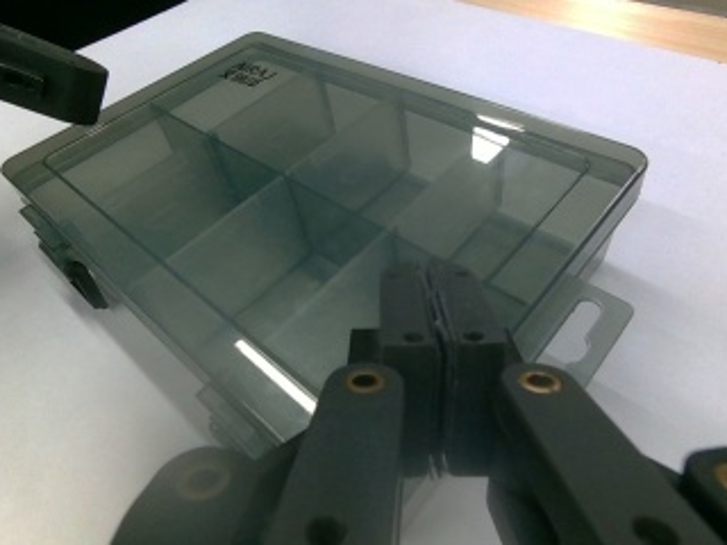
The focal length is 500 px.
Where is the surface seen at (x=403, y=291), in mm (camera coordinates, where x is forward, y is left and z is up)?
(94, -8, -4)

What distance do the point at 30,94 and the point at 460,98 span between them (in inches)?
6.26

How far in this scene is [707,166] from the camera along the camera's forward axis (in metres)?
0.200

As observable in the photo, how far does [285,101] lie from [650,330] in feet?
0.542

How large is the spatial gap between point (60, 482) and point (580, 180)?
0.186m

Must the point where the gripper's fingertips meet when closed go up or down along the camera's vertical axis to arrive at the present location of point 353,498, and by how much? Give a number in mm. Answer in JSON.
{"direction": "down", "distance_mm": 17}

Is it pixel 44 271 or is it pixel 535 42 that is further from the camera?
pixel 535 42

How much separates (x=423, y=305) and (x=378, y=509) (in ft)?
0.148

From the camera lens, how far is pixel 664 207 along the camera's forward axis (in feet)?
0.625

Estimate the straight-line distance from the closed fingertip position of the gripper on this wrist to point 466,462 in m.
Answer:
0.041

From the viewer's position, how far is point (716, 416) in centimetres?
13.7

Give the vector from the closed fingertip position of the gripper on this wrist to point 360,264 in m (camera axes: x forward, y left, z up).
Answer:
(0.025, 0.014, 0.009)

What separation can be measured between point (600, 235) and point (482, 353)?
80 millimetres

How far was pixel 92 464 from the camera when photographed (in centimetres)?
15.9

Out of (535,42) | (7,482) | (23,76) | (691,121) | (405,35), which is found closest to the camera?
(7,482)

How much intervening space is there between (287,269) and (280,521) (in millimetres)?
149

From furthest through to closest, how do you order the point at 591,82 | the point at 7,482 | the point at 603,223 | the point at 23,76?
1. the point at 591,82
2. the point at 23,76
3. the point at 7,482
4. the point at 603,223

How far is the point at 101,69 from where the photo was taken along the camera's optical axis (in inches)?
7.70

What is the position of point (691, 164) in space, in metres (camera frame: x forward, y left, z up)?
(0.203, -0.139, 0.046)

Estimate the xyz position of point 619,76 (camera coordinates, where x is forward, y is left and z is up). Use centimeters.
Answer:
(25.2, -13.4, 10.3)

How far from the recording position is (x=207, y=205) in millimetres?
195

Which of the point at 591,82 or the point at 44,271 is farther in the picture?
the point at 591,82

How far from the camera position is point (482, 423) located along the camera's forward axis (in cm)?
7.8

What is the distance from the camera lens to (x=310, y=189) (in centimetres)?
16.8

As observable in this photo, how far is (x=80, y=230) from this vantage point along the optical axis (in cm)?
16.7

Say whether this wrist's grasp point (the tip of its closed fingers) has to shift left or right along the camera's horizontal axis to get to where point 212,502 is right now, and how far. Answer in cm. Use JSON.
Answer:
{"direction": "left", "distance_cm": 2.9}

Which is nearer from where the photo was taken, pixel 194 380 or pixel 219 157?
pixel 194 380
